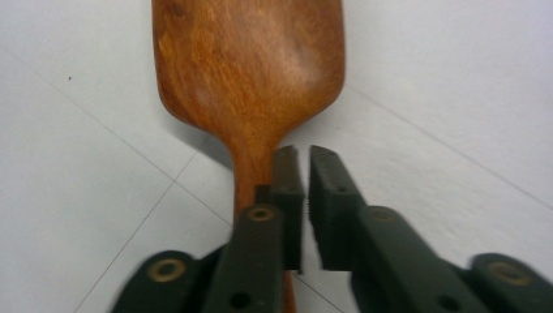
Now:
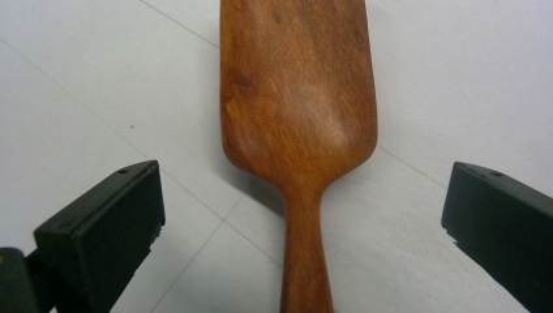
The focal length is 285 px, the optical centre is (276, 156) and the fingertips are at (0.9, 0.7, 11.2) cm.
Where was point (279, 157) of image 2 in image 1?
[221, 102]
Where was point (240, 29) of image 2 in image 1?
out of view
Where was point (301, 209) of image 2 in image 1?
[249, 164]
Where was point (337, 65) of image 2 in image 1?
out of view
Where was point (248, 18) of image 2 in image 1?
out of view
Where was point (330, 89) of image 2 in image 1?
[282, 13]
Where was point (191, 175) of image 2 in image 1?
[137, 131]
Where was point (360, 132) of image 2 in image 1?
[322, 68]
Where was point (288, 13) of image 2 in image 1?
out of view
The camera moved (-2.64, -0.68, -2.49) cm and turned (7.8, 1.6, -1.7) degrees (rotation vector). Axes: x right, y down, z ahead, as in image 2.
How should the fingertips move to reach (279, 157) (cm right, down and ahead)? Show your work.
Match in image 1: (221, 102)
Lens distortion: small
Without the rotation = (221, 102) rotated by (-7.8, -1.6, 1.7) degrees = (215, 140)
Parallax in x = 215 - 279 = -64 px
Pixels from centre = 215 - 276 = -61 px
Depth = (focal length * move right - pixels from centre * move ahead) / parallax = (285 * (-2.64) - (-61) * (-2.49)) / (-64) = (-752.4 - 151.89) / (-64) = -904.29 / (-64) = 14.1 cm
Right of the camera = (x - centre x) * depth / focal length = (279 - 276) * 14.1 / 285 = 0.1 cm
Down from the camera = (y - centre y) * depth / focal length = (157 - 156) * 14.1 / 285 = 0.0 cm
From the fingertips = (right, down, depth) - fingertips = (0.1, 0.0, 14.1) - (0.9, 0.7, 11.2) = (-0.8, -0.7, 2.9) cm
Would the fingertips close on that exact spot? no
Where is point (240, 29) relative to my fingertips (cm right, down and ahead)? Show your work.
Match in image 1: out of view, so can't triangulate
Estimated depth ~ 14.7 cm
Right of the camera = (x - centre x) * depth / focal length = (240 - 276) * 14.7 / 285 = -1.9 cm
Down from the camera = (y - centre y) * depth / focal length = (29 - 156) * 14.7 / 285 = -6.6 cm
From the fingertips = (right, down, depth) - fingertips = (-1.9, -6.6, 14.7) - (0.9, 0.7, 11.2) = (-2.8, -7.3, 3.5) cm
Would the fingertips close on that exact spot? no
